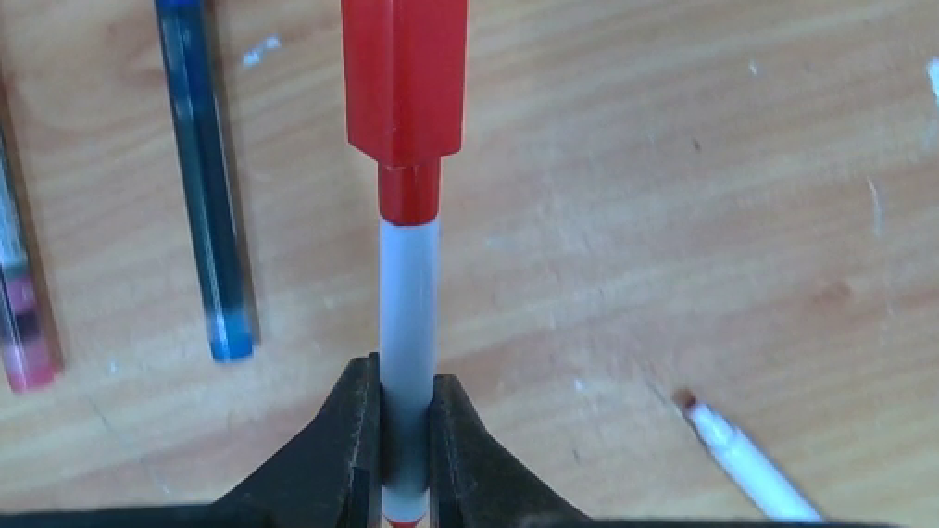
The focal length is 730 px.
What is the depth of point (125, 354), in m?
0.170
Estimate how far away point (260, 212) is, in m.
0.163
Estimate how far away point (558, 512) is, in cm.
7.8
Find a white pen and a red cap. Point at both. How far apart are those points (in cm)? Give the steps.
White pen: pixel (756, 475), depth ~ 17.3 cm
Red cap: pixel (402, 12), depth ~ 8.2 cm
Offset in the image plane ~ 11.3 cm
Depth offset = 17.3 - 8.2 = 9.1 cm
Total distance = sqrt(offset in the image plane**2 + depth offset**2) = sqrt(11.3**2 + 9.1**2) = 14.5 cm
